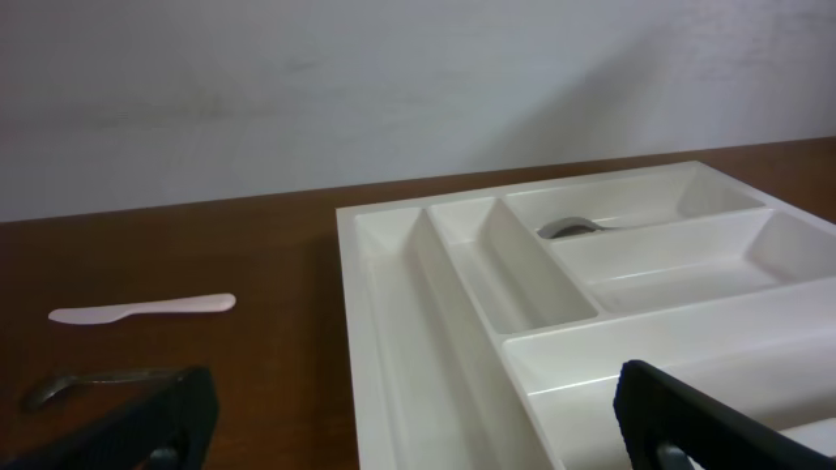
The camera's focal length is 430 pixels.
**If the camera panned right, would the spoon located at (x=56, y=384)'s distance from the centre of the view grow?**
Yes.

**If the camera pans steadily, which direction, left or right, makes the spoon located at (x=56, y=384) drop out of view soonest?**
Right.

